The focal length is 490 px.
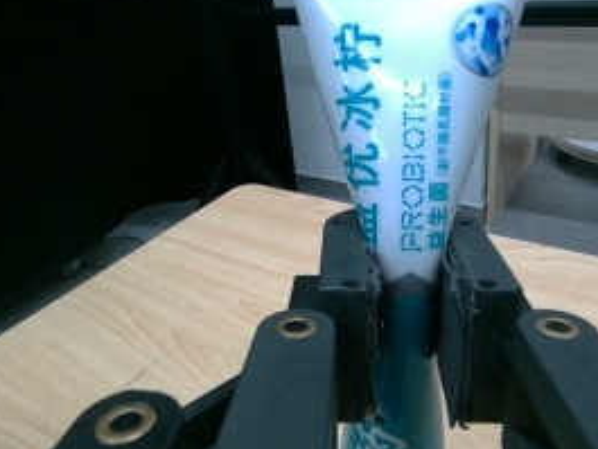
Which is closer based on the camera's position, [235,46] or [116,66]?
[116,66]

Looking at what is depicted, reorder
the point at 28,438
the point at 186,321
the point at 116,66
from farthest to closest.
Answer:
the point at 116,66
the point at 186,321
the point at 28,438

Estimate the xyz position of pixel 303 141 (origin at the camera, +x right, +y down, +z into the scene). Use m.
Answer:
(0.021, -0.299, 1.765)

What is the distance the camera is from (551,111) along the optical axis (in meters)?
1.248

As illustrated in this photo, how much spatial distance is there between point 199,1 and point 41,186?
62.4cm

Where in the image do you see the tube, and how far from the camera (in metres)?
(409,161), 0.078 metres

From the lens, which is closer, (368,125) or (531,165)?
(368,125)

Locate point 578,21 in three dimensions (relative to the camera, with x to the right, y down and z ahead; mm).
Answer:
(520, -379, 850)

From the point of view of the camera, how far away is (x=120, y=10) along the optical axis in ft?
4.333

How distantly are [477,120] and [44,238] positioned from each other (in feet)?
4.782

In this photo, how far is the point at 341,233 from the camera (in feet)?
0.303

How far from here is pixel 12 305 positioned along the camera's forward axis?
4.512ft

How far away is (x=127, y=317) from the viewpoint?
1.422 feet

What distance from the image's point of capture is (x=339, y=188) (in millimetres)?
1779

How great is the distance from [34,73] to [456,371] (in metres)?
1.353

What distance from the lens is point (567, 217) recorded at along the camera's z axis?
1.496 m

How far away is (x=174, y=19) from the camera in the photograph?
56.85 inches

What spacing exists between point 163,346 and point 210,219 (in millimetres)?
197
